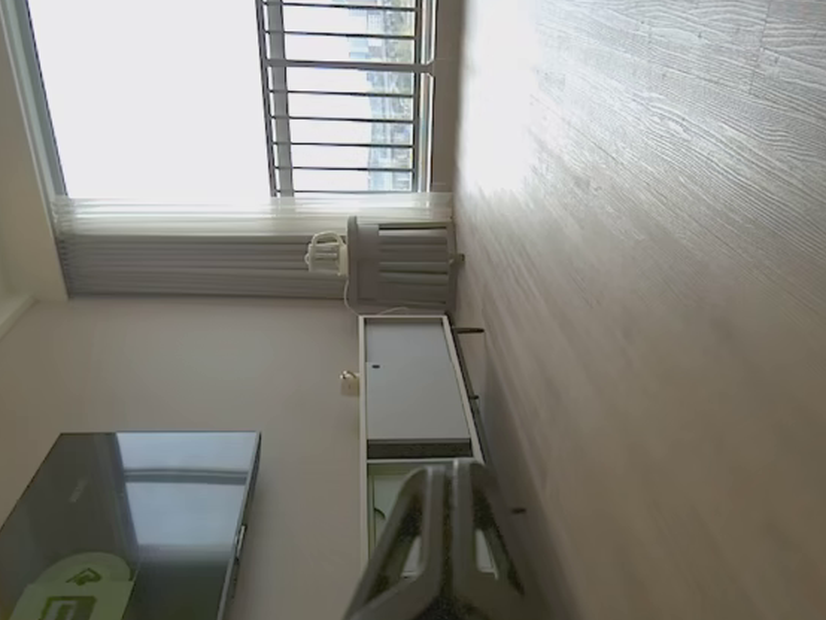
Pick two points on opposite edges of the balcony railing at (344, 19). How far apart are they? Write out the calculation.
Real size ≈ 86.4 cm
Edge pixels: (260, 19), (431, 19)
Size in pixels = 431 - 260 = 171 px
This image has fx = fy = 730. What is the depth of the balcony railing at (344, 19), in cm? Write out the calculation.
Distance = focal length × real size / size in pixels = 730 × 86.4 / 171 = 368.8 cm
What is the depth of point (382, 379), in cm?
245.6
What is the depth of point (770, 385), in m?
0.903
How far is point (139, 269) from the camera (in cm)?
393.4
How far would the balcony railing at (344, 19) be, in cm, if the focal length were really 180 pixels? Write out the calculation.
Distance = focal length × real size / size in pixels = 180 × 86.4 / 171 = 90.9 cm
